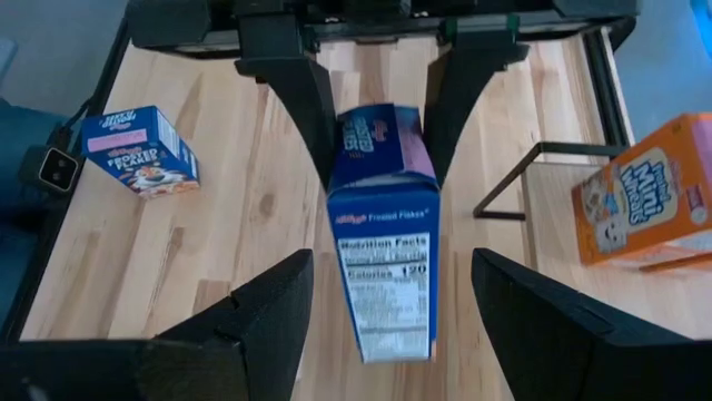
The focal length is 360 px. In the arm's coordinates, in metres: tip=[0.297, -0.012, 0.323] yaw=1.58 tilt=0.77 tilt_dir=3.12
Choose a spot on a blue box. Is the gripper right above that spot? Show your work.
Blue box: at (384, 191)
Spot straight below the gripper: (383, 291)
Gap right in the picture: about -0.003 m
Gap up in the picture: about 0.029 m
Picture right, in the arm's axes = (cos(yaw), sin(yaw)) = (cos(1.58), sin(1.58)) = (-0.009, 1.000)
Picture up, in the arm's axes = (-sin(yaw), cos(yaw)) = (-1.000, -0.009)
Move = gap right * picture right + gap up * picture up = -0.003 * (-0.009, 1.000) + 0.029 * (-1.000, -0.009) = (-0.029, -0.003) m
Goal = tip + move = (0.297, -0.012) + (-0.029, -0.003) = (0.268, -0.015) m
Distance to move = sqrt((-0.029)^2 + (-0.003)^2) = 0.029 m
Lined up (within 0.02 m)? 0.029 >= 0.02, so no
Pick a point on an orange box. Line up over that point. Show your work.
Orange box: at (643, 199)
Spot straight below the gripper: (383, 291)
Gap right in the picture: about 0.183 m
Gap up in the picture: about 0.070 m
Picture right, in the arm's axes = (cos(yaw), sin(yaw)) = (cos(1.58), sin(1.58)) = (-0.009, 1.000)
Picture up, in the arm's axes = (-sin(yaw), cos(yaw)) = (-1.000, -0.009)
Move = gap right * picture right + gap up * picture up = 0.183 * (-0.009, 1.000) + 0.070 * (-1.000, -0.009) = (-0.072, 0.182) m
Goal = tip + move = (0.297, -0.012) + (-0.072, 0.182) = (0.225, 0.170) m
Distance to move = sqrt((-0.072)^2 + 0.182^2) = 0.196 m
Lined up before moving (within 0.02 m)? 0.196 >= 0.02, so no
